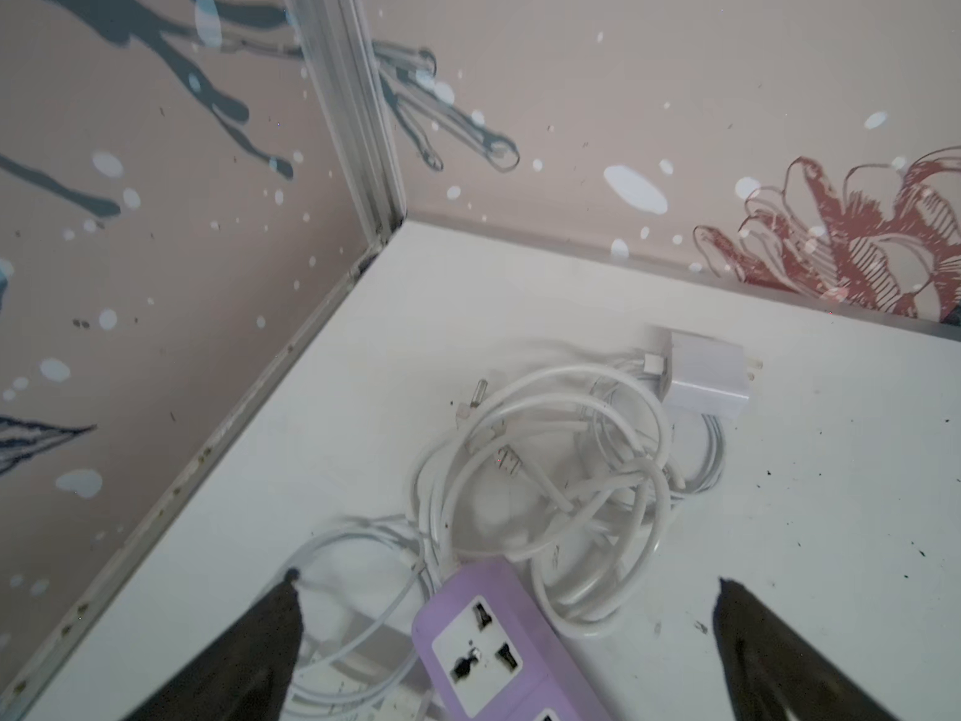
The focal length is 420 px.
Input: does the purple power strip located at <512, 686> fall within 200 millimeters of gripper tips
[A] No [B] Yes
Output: B
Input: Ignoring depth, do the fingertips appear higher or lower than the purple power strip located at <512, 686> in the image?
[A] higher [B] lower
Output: A
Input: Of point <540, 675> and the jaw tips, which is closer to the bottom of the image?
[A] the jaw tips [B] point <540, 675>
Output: B
